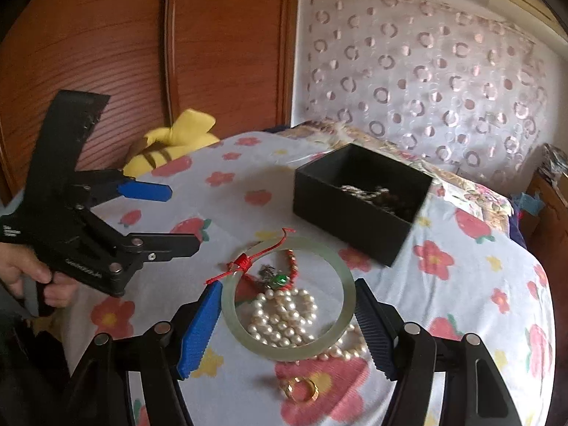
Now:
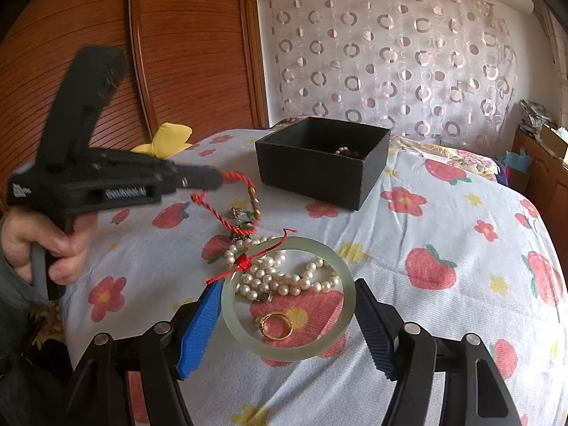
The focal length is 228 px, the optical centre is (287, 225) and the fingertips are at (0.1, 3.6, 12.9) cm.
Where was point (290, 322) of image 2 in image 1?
[314, 387]
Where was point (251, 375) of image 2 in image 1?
out of view
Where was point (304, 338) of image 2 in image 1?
[326, 403]
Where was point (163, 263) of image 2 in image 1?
[179, 294]
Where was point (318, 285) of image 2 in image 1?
[346, 353]
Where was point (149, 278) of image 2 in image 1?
[162, 309]
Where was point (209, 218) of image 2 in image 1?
[232, 247]
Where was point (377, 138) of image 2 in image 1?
[422, 192]
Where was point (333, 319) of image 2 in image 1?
[355, 387]
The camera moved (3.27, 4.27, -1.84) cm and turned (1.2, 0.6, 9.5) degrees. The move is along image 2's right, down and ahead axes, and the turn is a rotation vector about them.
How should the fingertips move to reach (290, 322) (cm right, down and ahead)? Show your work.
Same point in image 1: (314, 387)
Lens distortion: too large to triangulate
Depth by eye: about 13.8 cm
Right of the camera: about 0.2 cm
Down from the camera: about 6.3 cm
From the fingertips = (right, down, depth) - fingertips = (0.2, 6.3, 13.8) - (0.1, 3.6, 12.9) = (0.1, 2.7, 0.9) cm
If I closed now, would that point be between the fingertips? no
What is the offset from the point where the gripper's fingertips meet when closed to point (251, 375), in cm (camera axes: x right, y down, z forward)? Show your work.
Same point in image 1: out of view, so can't triangulate
Depth by eye: about 11.3 cm
Right of the camera: about -2.1 cm
Down from the camera: about 8.9 cm
From the fingertips = (right, down, depth) - fingertips = (-2.1, 8.9, 11.3) - (0.1, 3.6, 12.9) = (-2.2, 5.3, -1.6) cm
If I closed now, would that point be between the fingertips? no
